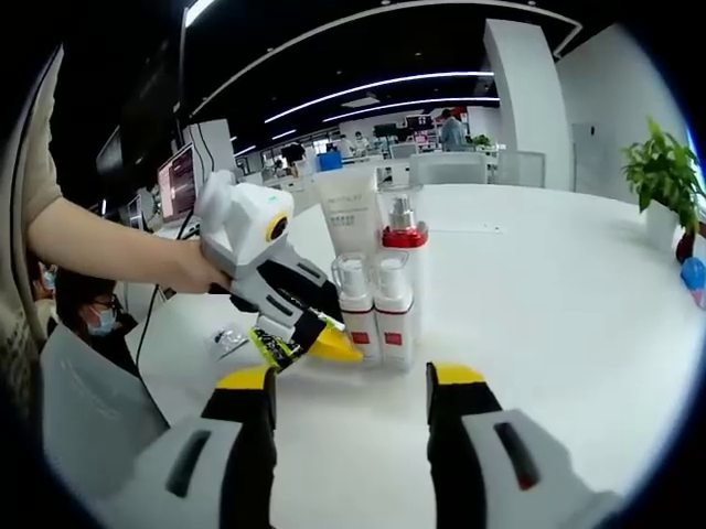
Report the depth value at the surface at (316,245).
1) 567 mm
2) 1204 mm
1
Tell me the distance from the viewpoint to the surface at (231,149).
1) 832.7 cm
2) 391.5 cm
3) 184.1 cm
2
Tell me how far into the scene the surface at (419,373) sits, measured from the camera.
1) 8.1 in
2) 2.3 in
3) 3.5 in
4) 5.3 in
1
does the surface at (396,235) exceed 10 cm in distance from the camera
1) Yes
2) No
1
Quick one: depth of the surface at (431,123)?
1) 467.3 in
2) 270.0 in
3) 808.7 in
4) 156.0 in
4
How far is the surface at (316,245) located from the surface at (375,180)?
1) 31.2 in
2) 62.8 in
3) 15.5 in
3
